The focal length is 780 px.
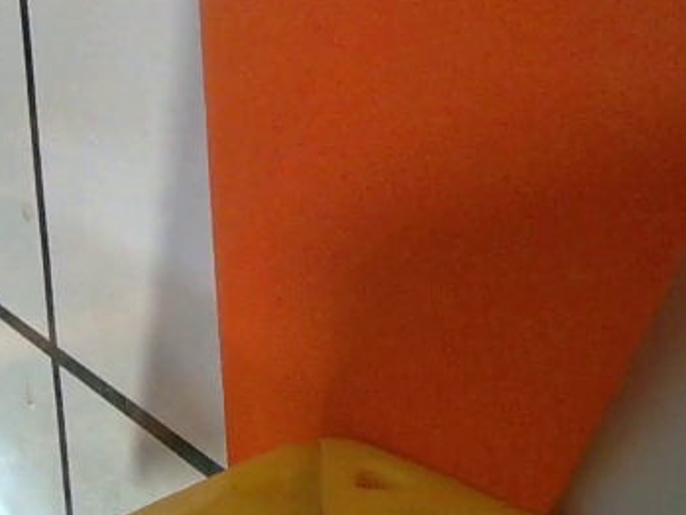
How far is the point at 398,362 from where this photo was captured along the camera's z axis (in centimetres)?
8.2

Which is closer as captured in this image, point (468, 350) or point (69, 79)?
point (468, 350)

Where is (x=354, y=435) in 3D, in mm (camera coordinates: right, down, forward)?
(1, 20, 90)

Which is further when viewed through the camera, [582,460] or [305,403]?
[305,403]

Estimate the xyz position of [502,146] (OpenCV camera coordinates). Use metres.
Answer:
(0.014, -0.010, 0.068)

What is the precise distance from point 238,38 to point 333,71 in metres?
0.016

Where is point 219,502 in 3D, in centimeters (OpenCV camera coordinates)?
(-1.2, 2.4, 7.6)

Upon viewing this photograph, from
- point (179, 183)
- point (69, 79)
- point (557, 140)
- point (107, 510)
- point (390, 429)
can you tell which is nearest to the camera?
point (557, 140)

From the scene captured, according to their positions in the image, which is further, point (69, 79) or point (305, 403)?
point (69, 79)

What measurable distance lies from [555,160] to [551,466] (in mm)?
28

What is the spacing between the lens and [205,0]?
91mm

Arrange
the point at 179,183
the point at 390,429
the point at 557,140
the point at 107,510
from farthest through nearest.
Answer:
1. the point at 107,510
2. the point at 179,183
3. the point at 390,429
4. the point at 557,140

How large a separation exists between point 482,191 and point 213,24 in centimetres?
4.2

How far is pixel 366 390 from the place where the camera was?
87 millimetres

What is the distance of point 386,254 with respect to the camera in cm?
8.0

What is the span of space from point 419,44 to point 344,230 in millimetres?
22

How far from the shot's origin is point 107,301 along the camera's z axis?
0.142 meters

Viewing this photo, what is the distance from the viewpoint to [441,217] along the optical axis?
0.243ft

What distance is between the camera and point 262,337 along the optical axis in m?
0.098

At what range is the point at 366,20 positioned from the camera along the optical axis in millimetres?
75

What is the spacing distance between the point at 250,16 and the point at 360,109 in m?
0.019

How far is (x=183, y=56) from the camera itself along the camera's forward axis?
108mm

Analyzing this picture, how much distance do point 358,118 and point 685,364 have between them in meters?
0.037
